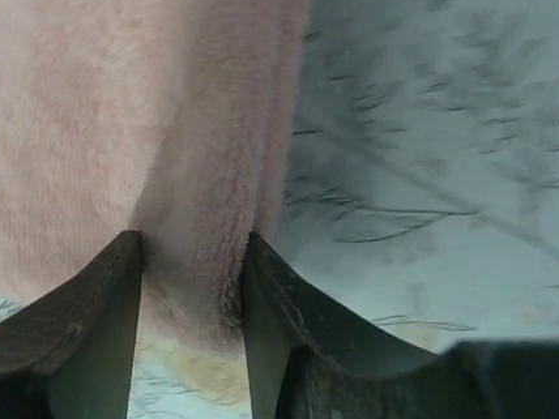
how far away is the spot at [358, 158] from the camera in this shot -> 0.137 m
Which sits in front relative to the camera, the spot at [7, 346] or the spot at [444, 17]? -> The spot at [7, 346]
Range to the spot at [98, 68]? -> 0.141 m
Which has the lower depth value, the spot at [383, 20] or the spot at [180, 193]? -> The spot at [383, 20]
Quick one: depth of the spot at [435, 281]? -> 0.148 m
